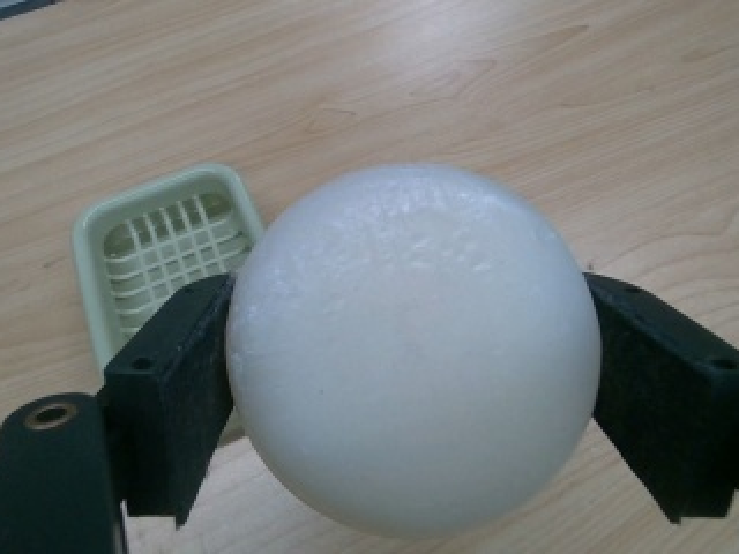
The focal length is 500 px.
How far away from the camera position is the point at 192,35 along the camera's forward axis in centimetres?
33.1

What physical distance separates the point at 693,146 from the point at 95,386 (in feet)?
1.132

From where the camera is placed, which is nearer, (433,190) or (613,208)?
(433,190)

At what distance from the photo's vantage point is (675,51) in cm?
32.5

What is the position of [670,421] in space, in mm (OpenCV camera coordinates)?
(44, 21, 74)

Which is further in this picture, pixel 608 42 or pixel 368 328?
pixel 608 42

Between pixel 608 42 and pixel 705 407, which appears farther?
pixel 608 42

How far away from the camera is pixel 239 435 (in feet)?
0.725

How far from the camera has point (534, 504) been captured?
0.211 meters

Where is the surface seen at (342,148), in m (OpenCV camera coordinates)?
(-0.016, -0.074, 0.290)

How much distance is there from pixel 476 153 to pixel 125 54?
23.8 centimetres

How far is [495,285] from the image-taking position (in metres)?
0.077

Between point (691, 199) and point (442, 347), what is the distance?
26.6cm

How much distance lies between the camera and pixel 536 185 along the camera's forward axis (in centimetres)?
28.0

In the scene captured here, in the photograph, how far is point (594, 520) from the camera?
20.9 cm

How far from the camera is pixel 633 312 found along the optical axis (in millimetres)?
83

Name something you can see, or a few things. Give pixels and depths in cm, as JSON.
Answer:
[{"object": "white foam ball", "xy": [414, 347], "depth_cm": 7.5}, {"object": "pale green slotted tray", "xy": [165, 248], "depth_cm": 24.4}]

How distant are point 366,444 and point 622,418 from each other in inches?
1.73
